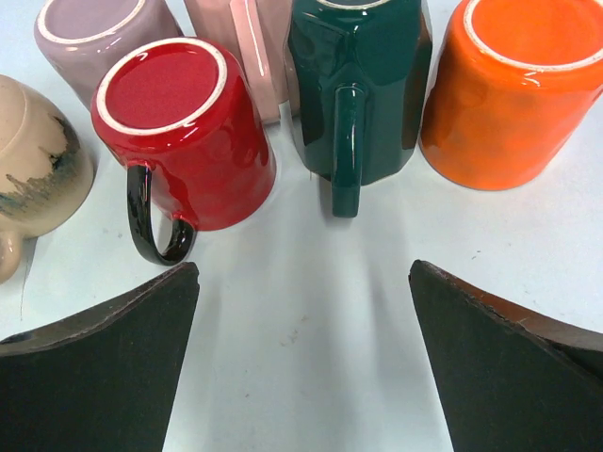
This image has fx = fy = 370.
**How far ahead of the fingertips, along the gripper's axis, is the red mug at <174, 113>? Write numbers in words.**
seven centimetres

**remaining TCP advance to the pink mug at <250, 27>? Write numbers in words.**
fifteen centimetres

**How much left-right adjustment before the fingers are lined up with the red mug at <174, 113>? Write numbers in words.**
left: six centimetres

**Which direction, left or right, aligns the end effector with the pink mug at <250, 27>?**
left

